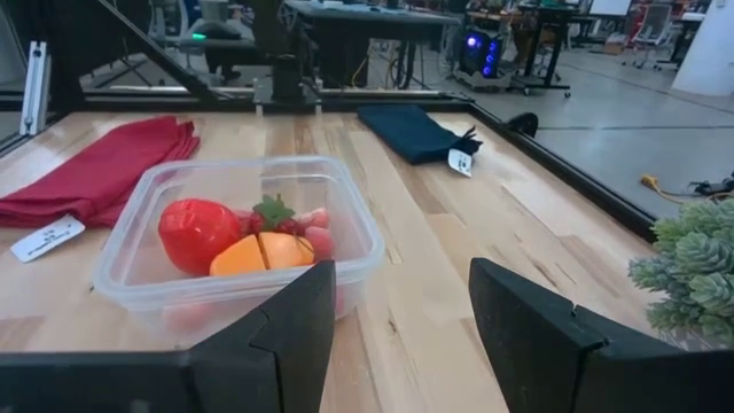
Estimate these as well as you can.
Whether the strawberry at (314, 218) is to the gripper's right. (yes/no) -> no
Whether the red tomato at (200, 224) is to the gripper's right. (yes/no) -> no
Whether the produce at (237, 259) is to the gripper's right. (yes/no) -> no
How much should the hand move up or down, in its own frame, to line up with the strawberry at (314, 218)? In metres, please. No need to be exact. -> down 0.07 m
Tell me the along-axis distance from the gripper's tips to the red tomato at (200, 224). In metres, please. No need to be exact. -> 0.16 m
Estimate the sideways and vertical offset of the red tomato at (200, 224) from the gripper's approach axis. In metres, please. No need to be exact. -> left 0.14 m, down 0.05 m
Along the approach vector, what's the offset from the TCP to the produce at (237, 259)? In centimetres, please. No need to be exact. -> 15 cm
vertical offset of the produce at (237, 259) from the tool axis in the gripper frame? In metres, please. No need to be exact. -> down 0.08 m
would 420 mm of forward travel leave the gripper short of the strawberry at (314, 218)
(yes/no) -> no
